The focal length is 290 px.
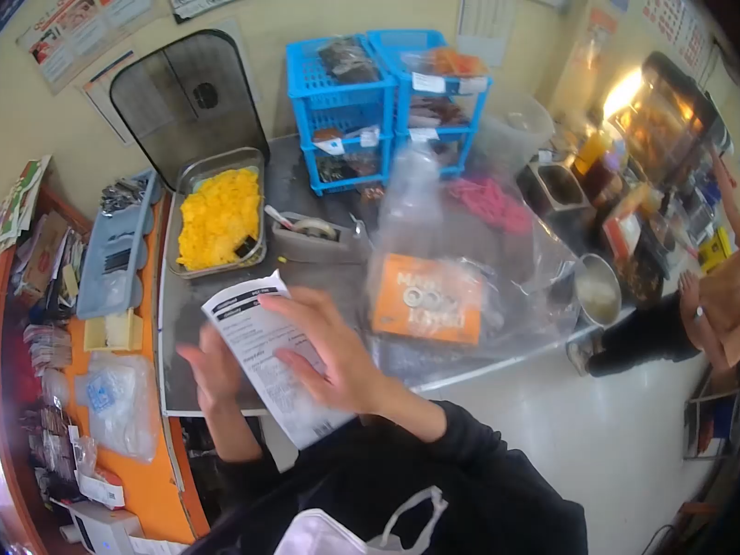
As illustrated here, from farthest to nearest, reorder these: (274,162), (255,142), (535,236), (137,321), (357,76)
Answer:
(255,142)
(274,162)
(137,321)
(357,76)
(535,236)

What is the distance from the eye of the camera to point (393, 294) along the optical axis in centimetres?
59.1

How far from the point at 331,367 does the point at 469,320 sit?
1.326 feet

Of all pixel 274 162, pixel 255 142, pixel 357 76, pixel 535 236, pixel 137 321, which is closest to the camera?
pixel 535 236

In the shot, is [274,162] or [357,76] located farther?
[274,162]

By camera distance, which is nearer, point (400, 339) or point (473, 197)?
point (400, 339)

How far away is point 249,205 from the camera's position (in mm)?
654

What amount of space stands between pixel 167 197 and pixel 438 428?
102.0 centimetres

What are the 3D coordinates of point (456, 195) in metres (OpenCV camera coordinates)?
(0.238, -0.221, 0.730)

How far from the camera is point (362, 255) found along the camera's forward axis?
24.77 inches

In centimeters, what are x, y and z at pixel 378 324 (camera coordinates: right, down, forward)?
(1.8, 9.3, 57.0)

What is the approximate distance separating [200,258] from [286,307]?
0.509m

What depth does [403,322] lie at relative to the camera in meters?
0.565

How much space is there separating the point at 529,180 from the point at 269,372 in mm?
832

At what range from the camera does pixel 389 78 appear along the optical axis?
44.6 cm

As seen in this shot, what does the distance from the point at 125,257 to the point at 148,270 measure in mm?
94

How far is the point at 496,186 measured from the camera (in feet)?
2.301

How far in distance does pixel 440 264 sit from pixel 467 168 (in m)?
0.324

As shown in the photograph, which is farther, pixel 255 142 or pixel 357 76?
pixel 255 142

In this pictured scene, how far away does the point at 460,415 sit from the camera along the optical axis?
329 millimetres

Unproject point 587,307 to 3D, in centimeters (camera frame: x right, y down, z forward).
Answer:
(59.5, 8.2, 60.7)

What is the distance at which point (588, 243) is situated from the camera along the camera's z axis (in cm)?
71.4

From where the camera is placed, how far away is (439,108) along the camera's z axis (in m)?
0.602
